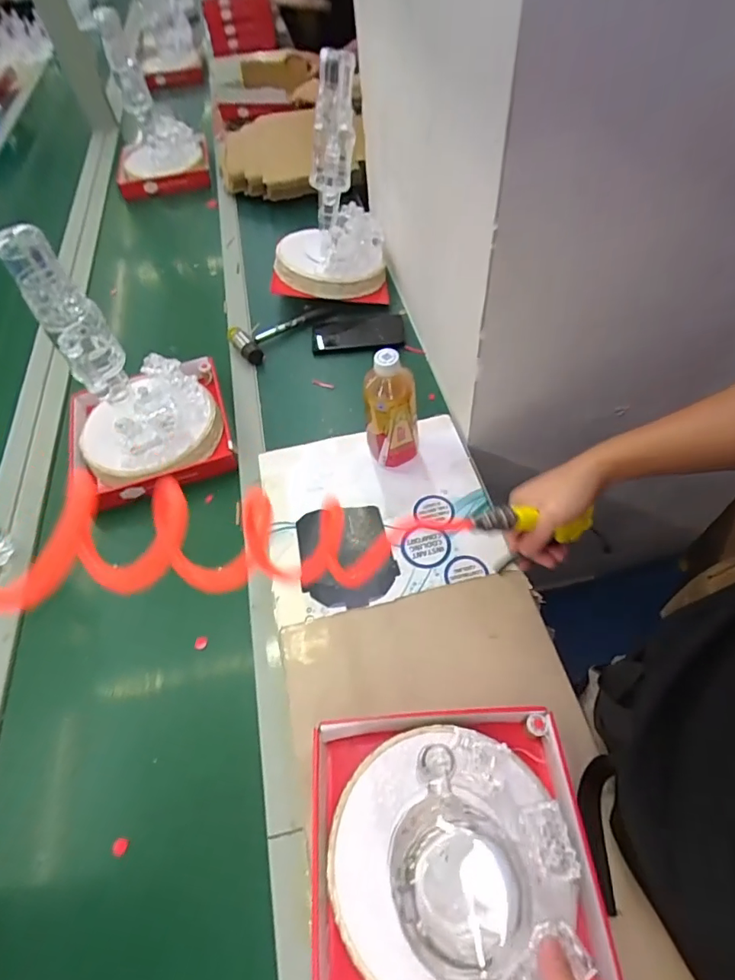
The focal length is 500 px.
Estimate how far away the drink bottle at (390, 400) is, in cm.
68.0
